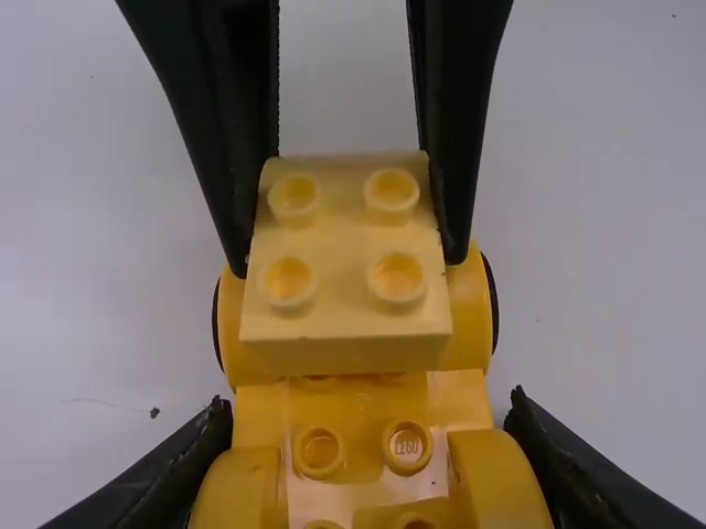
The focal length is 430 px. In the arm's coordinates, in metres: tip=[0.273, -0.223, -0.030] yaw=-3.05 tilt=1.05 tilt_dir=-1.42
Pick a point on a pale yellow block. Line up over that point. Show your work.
Pale yellow block: pixel (346, 241)
Spot straight below the gripper: (364, 424)
Gap right in the picture ≈ 0.001 m
Gap up in the picture ≈ 0.021 m
Picture right, in the arm's axes = (cos(yaw), sin(yaw)) = (cos(-3.05), sin(-3.05)) = (-0.996, -0.091)
Picture up, in the arm's axes = (-sin(yaw), cos(yaw)) = (0.091, -0.996)
Move = gap right × picture right + gap up × picture up = 0.001 × (-0.996, -0.091) + 0.021 × (0.091, -0.996) = (0.001, -0.021) m
New position = tip + move = (0.273, -0.223) + (0.001, -0.021) = (0.274, -0.244) m
Distance to move = √(0.001² + (-0.021)²) = 0.021 m
Lined up already (within 0.02 m)? 0.021 ≥ 0.02, so no
